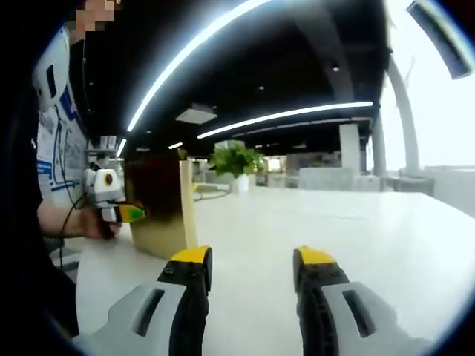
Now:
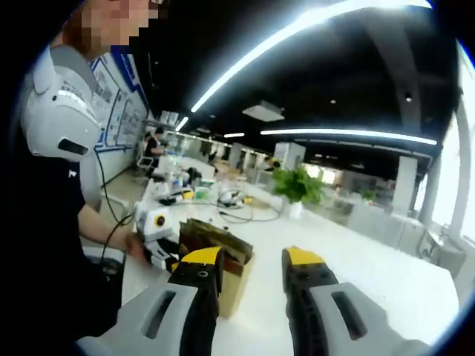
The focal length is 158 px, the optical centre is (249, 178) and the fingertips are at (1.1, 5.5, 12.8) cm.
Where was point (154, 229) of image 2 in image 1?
[104, 188]
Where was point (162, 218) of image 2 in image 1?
[110, 176]
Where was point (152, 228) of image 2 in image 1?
[101, 185]
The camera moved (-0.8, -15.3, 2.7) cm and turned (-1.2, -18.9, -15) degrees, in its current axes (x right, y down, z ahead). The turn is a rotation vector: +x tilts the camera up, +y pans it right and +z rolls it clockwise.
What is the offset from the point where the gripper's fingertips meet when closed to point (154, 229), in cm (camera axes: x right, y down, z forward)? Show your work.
Match in image 1: (104, 188)
Lens distortion: too large to triangulate
Estimated depth ~ 26.4 cm
Right of the camera ~ -19.0 cm
Down from the camera ~ 10.2 cm
From the fingertips = (right, down, depth) - fingertips = (-19.0, 10.2, 26.4) - (1.1, 5.5, 12.8) = (-20.1, 4.7, 13.6) cm
Is that point where the fingertips would close? no
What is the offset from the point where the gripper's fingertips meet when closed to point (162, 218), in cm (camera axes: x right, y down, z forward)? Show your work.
Match in image 1: (110, 176)
Lens distortion: too large to triangulate
Estimated depth ~ 28.0 cm
Right of the camera ~ -17.6 cm
Down from the camera ~ 8.1 cm
From the fingertips = (right, down, depth) - fingertips = (-17.6, 8.1, 28.0) - (1.1, 5.5, 12.8) = (-18.7, 2.6, 15.2) cm
Is that point where the fingertips would close? no
